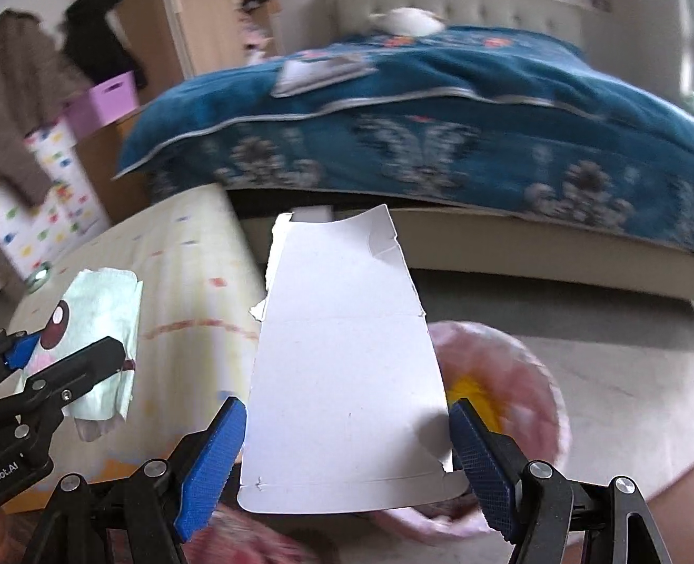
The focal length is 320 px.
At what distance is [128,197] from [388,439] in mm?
1698

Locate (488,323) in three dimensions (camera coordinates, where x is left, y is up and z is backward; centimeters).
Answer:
(-33.6, -9.1, -71.6)

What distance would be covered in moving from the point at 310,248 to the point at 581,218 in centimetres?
53.8

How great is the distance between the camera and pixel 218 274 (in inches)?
13.49

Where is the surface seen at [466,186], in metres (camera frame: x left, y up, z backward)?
(-0.197, 0.164, -0.501)

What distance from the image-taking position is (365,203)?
0.60m

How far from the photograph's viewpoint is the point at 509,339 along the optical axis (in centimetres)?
37.0

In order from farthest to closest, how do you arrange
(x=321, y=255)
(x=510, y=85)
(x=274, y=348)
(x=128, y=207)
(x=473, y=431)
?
(x=128, y=207) → (x=510, y=85) → (x=321, y=255) → (x=274, y=348) → (x=473, y=431)

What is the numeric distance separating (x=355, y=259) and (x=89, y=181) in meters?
1.84

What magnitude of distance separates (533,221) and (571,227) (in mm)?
85

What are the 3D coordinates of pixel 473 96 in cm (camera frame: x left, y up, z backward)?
(-18.0, 27.5, -39.2)

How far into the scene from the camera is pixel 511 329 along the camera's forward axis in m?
0.69

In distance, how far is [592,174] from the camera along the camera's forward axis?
406mm

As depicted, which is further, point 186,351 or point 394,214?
point 394,214

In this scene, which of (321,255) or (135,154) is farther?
(135,154)

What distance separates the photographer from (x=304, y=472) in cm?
9.3

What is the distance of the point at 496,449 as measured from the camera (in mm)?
71

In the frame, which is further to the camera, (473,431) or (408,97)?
(408,97)

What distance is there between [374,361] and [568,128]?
1.629 ft

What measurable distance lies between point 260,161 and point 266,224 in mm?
152

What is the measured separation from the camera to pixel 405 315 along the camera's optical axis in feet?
0.48

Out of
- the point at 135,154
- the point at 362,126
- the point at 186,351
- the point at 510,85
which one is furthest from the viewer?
the point at 135,154

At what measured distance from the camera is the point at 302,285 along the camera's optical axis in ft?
0.53
